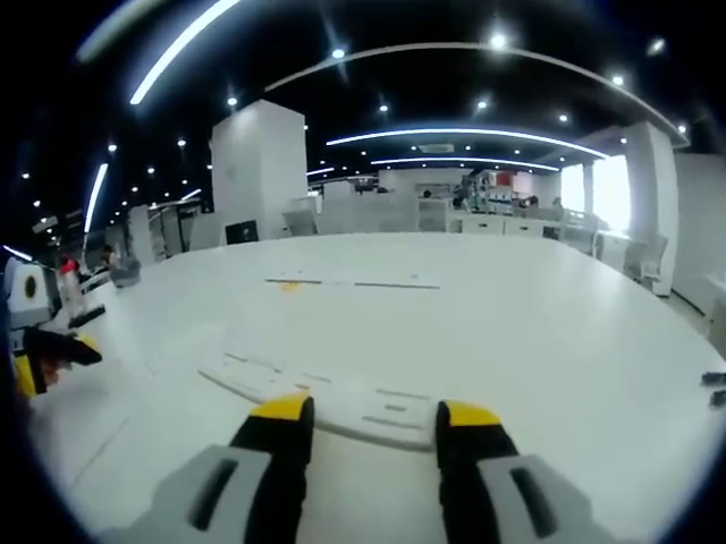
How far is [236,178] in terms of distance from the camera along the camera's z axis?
2.163 meters

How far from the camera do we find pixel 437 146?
4461 mm

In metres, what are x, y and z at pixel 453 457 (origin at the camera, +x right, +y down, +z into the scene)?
(0.028, 0.058, 0.063)

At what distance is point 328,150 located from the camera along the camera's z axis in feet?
14.420

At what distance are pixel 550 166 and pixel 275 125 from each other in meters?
5.818

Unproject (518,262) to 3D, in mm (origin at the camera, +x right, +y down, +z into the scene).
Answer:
(278, -49, 383)

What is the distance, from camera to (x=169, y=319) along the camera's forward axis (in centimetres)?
25.4

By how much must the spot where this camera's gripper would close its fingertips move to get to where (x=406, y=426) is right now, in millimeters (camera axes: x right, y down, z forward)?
(8, 19, -16)

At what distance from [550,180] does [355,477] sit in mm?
6310

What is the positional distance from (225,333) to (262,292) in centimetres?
12.0

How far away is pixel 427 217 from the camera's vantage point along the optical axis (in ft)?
5.857

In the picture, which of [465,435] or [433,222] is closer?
[465,435]

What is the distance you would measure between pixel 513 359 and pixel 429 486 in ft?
0.379

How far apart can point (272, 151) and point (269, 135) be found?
0.210 meters

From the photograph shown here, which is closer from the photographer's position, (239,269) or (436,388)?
(436,388)

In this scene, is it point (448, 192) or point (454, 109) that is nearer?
point (454, 109)

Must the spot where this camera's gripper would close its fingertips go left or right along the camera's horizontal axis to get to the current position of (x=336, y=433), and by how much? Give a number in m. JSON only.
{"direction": "left", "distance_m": 0.030}

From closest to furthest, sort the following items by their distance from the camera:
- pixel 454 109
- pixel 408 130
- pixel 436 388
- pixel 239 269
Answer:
pixel 436 388 < pixel 239 269 < pixel 454 109 < pixel 408 130

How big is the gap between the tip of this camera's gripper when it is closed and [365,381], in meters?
0.027

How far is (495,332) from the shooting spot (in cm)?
18.7

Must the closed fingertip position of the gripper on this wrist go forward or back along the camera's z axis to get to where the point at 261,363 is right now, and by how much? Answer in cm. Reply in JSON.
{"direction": "forward", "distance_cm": 4.3}

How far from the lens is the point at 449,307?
0.242m

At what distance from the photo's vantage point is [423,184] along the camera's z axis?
15.832 feet

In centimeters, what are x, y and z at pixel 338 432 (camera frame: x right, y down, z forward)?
(-1.7, 7.7, 11.1)

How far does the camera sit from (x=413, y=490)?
0.233 feet

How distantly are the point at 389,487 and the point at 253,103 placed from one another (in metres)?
3.147

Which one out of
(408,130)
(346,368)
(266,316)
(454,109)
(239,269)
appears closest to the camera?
(346,368)
